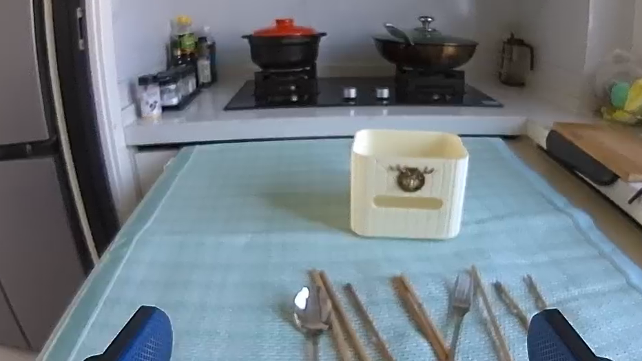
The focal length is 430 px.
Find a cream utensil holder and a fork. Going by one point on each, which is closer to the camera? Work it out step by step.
Cream utensil holder: at (406, 177), depth ≈ 55.8 cm
Fork: at (463, 286), depth ≈ 49.1 cm
Depths: 49.1 < 55.8
Closer: fork
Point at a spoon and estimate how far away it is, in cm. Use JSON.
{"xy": [310, 304], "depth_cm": 45.2}
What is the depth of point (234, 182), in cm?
77.8
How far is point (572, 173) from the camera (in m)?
0.826
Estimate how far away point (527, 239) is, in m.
0.596
